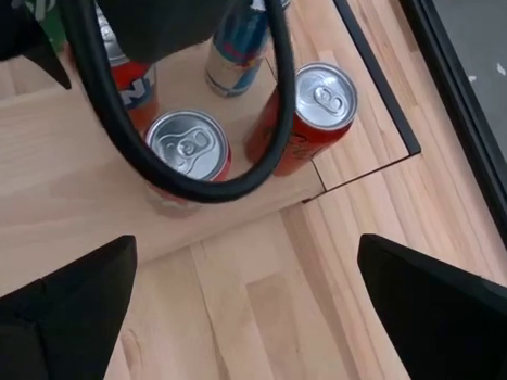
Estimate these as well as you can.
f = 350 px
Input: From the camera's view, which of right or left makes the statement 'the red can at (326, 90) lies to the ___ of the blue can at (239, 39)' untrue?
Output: left
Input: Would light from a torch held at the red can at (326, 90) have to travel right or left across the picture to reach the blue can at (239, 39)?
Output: left
